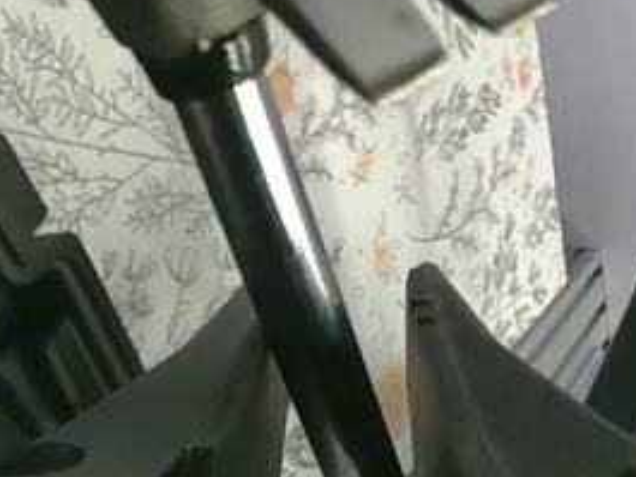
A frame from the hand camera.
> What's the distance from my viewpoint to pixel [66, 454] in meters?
I'd say 0.077 m.
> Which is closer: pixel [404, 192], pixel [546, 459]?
That's pixel [546, 459].
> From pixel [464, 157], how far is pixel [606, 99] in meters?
Estimated: 0.185 m.
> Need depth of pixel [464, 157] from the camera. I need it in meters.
Roughly 0.502 m.
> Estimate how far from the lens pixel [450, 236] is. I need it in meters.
0.490 m or so.
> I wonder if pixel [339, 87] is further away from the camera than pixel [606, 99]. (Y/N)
N.
